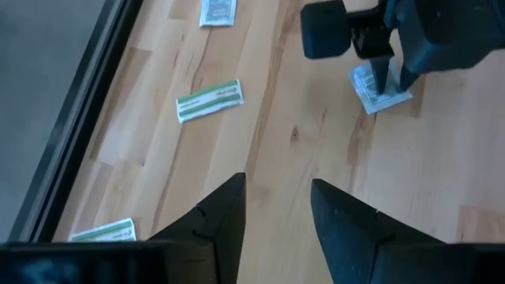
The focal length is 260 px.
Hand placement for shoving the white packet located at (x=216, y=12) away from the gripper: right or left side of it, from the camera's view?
right

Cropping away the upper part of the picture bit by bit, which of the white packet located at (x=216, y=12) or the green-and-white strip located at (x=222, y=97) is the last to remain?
the green-and-white strip

